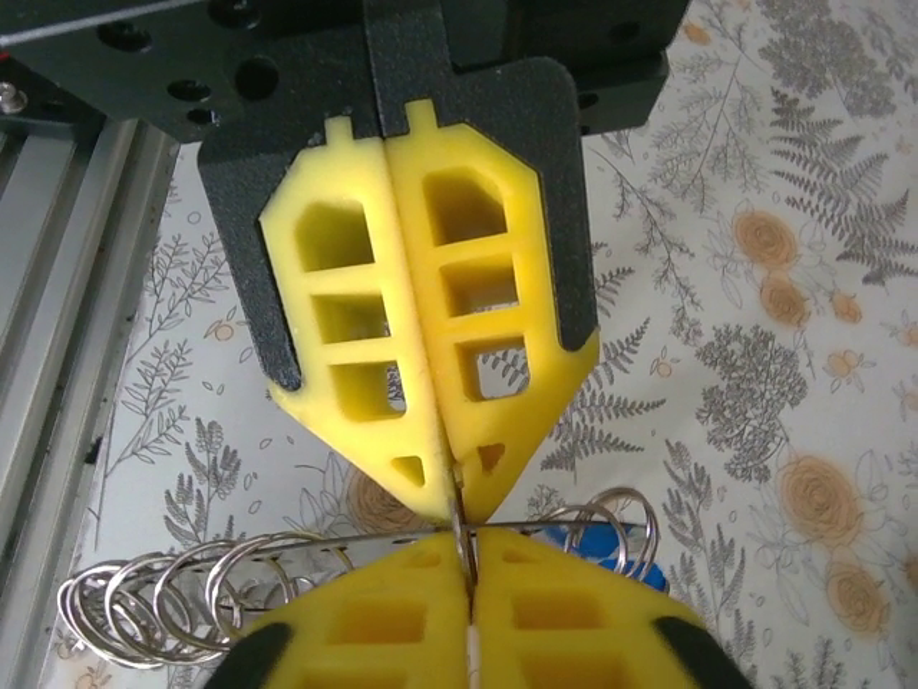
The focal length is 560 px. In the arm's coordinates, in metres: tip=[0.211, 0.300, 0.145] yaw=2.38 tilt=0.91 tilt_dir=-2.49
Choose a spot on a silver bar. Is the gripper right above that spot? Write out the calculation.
Silver bar: at (125, 216)
Where the gripper would land: (396, 592)
Gap right in the picture ≈ -0.134 m
Gap up in the picture ≈ 0.162 m
Picture right, in the arm's axes = (cos(yaw), sin(yaw)) = (cos(2.38), sin(2.38)) = (-0.724, 0.690)
Picture up, in the arm's axes = (-sin(yaw), cos(yaw)) = (-0.690, -0.724)
Move = gap right · picture right + gap up · picture up = -0.134 · (-0.724, 0.690) + 0.162 · (-0.690, -0.724) = (-0.015, -0.210) m
Goal = tip + move = (0.211, 0.300) + (-0.015, -0.210) = (0.196, 0.090) m
Distance to move = √((-0.015)² + (-0.210)²) = 0.211 m
Lined up (within 0.02 m)? 0.211 ≥ 0.02, so no
